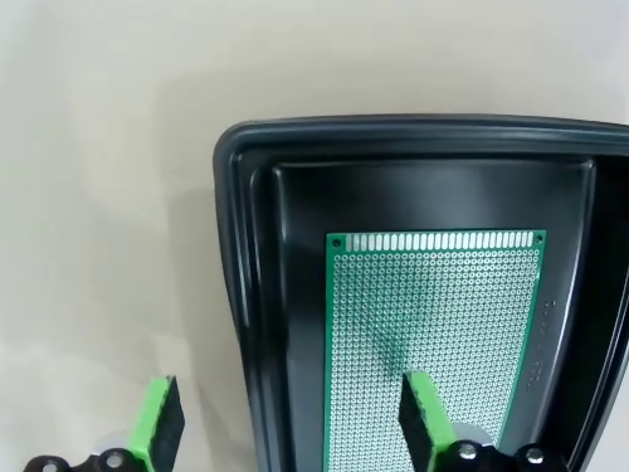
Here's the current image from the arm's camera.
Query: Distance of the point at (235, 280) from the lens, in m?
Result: Estimated at 0.116 metres.
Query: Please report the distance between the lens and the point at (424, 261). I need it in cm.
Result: The point at (424, 261) sits about 15.0 centimetres away.
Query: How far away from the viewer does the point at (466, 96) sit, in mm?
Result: The camera is 137 millimetres from the point at (466, 96).
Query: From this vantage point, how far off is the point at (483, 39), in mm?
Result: Around 132 millimetres.
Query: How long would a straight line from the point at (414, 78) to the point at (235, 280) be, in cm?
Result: approx 8.2 centimetres
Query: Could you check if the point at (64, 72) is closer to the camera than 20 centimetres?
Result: yes
